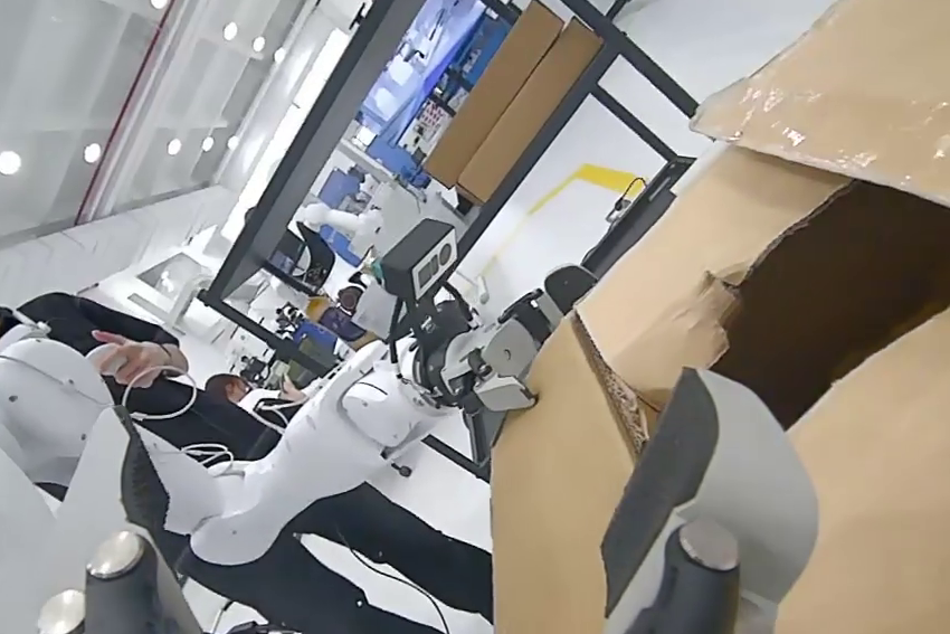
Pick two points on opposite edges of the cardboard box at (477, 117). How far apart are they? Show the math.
Real span ≈ 32.2 cm
Opposite edges: (436, 179), (549, 10)
Span in pixels = sqrt((549 - 436)^2 + (179 - 10)^2) = 203 px
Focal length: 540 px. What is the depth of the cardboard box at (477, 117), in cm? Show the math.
Distance from the camera = focal length * real span / span in pixels = 540 * 32.2 / 203 = 85.7 cm
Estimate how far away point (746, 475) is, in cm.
8.1
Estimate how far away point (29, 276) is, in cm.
426.6
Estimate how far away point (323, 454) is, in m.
0.579
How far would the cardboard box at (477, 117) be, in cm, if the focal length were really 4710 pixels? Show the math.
Distance from the camera = focal length * real span / span in pixels = 4710 * 32.2 / 203 = 747.1 cm
